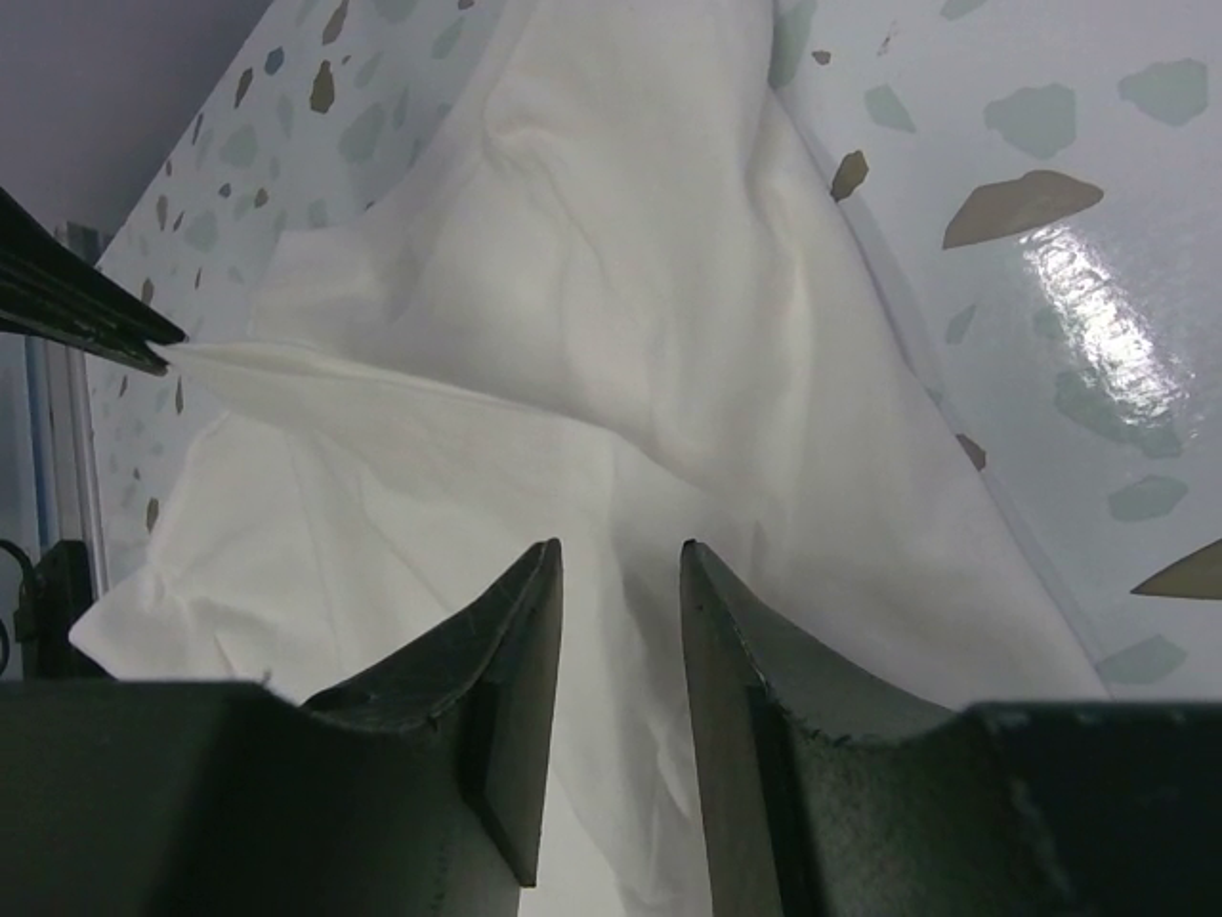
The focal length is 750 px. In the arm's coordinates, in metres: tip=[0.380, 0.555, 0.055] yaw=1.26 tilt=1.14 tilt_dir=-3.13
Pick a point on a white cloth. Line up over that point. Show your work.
White cloth: at (604, 333)
Spot straight below the gripper: (701, 566)
Error right in the image ≈ -0.022 m
Error up in the image ≈ 0.059 m
Image right, in the arm's axes = (cos(yaw), sin(yaw)) = (cos(1.26), sin(1.26)) = (0.306, 0.952)
Image up, in the arm's axes = (-sin(yaw), cos(yaw)) = (-0.952, 0.306)
Move = error right · image right + error up · image up = -0.022 · (0.306, 0.952) + 0.059 · (-0.952, 0.306) = (-0.063, -0.003) m
Goal = tip + move = (0.380, 0.555) + (-0.063, -0.003) = (0.317, 0.552) m
Distance to move = √((-0.063)² + (-0.003)²) = 0.063 m
Lined up already (within 0.02 m)? 0.063 ≥ 0.02, so no
